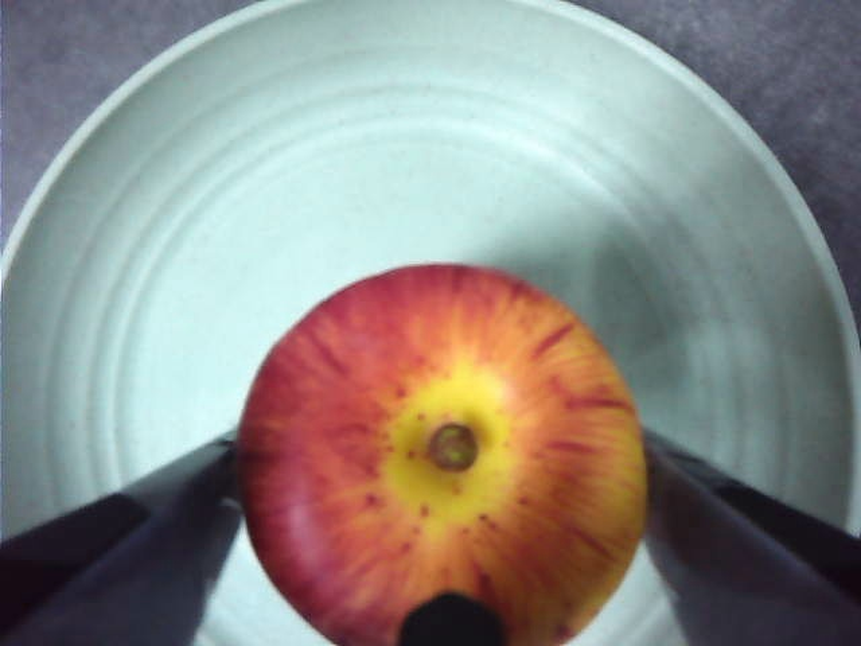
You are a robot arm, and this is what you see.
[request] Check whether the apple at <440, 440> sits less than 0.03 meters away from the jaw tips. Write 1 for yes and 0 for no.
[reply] 0
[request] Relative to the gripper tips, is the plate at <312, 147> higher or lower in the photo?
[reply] higher
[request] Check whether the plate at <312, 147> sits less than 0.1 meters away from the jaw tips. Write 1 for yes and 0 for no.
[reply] 1
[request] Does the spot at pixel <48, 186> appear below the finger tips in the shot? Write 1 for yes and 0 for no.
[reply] 0
